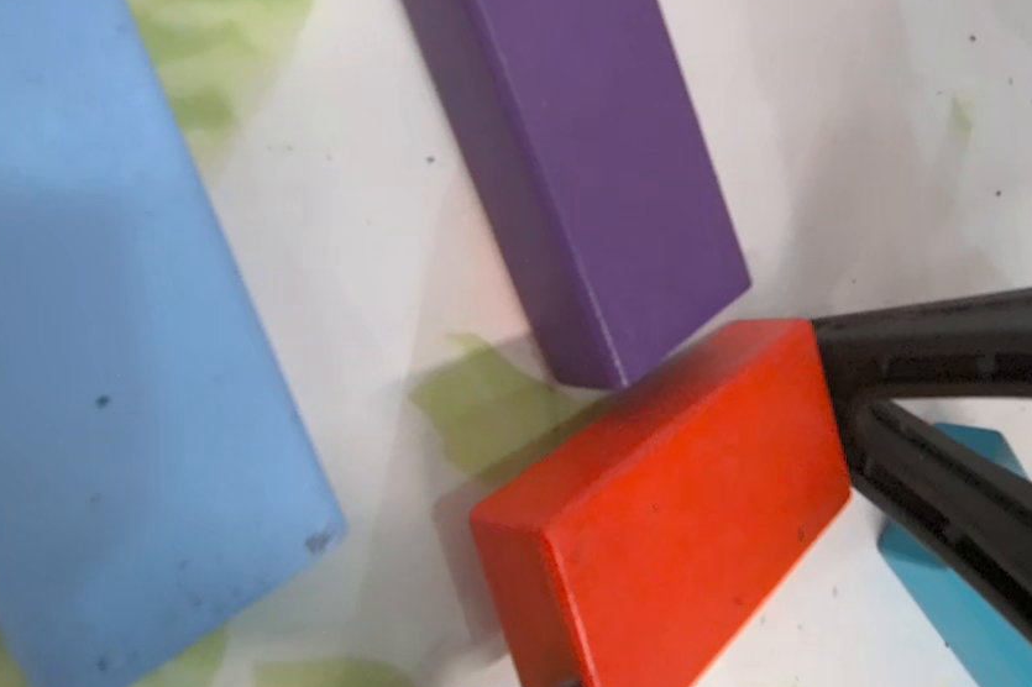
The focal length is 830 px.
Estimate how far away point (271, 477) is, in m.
0.082
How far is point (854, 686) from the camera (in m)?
0.156
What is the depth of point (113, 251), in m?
0.075
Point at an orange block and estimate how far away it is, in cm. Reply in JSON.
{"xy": [640, 539], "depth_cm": 10.3}
